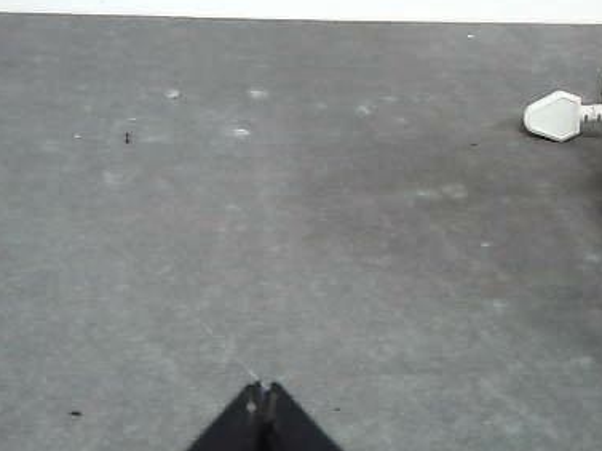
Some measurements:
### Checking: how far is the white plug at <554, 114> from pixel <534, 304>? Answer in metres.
Best guess: 0.212 m.

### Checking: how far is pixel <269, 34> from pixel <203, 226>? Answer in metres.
Best guess: 0.341 m.

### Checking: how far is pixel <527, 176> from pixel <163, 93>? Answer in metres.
Best guess: 0.266 m.

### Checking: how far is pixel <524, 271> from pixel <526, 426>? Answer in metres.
Best guess: 0.111 m.

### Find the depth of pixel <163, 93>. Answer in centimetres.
Maybe 54.4 cm.

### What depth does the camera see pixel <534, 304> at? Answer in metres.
Approximately 0.352 m.

